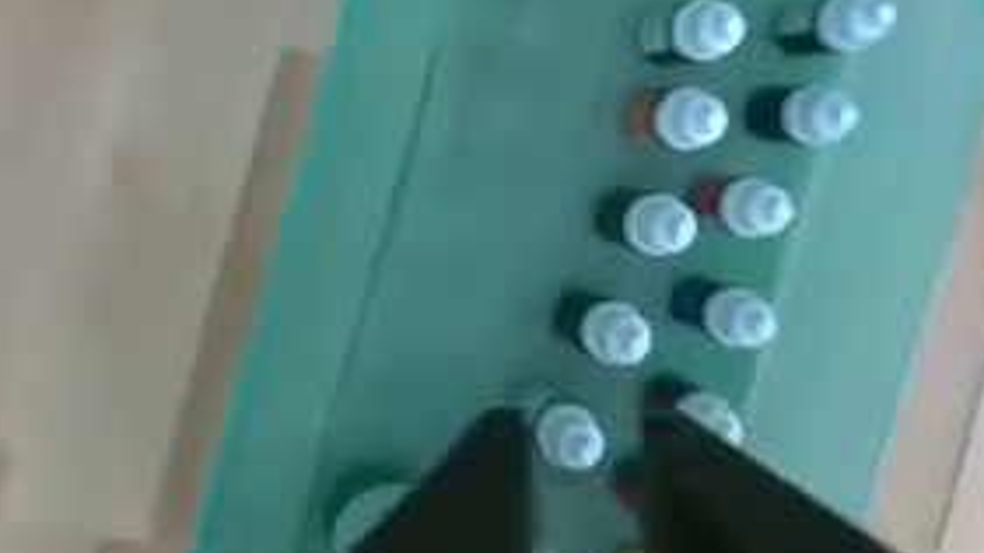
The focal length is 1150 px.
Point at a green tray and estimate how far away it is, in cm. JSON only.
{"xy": [435, 110], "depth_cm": 35.2}
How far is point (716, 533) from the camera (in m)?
0.08
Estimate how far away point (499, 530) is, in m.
0.08
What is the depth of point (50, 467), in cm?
33.4
